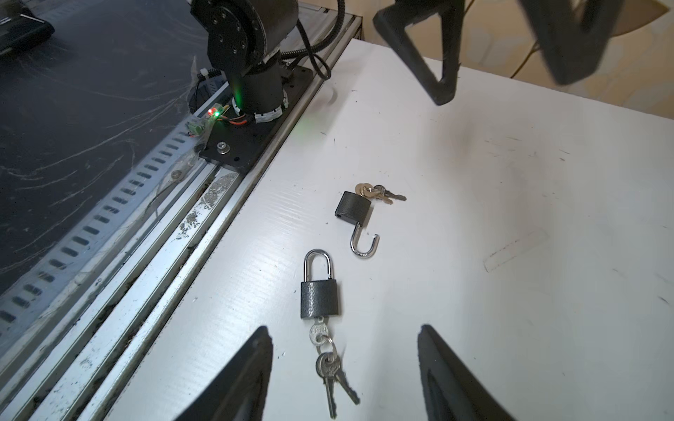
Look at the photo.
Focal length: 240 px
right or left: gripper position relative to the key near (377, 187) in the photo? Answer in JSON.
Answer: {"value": "left"}
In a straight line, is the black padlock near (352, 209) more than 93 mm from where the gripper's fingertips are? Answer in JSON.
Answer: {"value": true}
